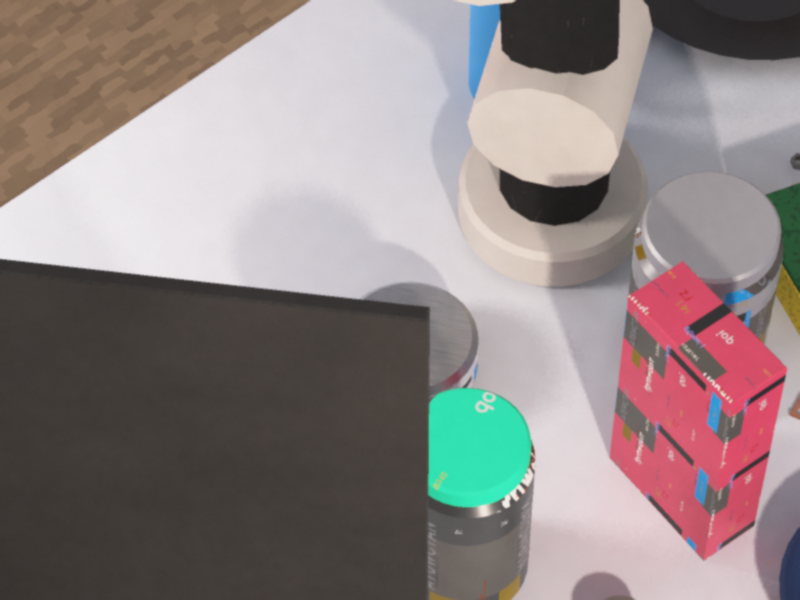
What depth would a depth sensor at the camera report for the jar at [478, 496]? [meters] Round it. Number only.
1.5
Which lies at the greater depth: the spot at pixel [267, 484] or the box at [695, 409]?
box at [695, 409]
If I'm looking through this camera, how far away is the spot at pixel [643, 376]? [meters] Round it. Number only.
1.5
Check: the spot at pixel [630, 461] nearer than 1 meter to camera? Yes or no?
No.
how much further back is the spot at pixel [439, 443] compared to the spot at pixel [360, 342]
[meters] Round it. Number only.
0.3
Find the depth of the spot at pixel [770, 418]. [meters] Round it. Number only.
1.5
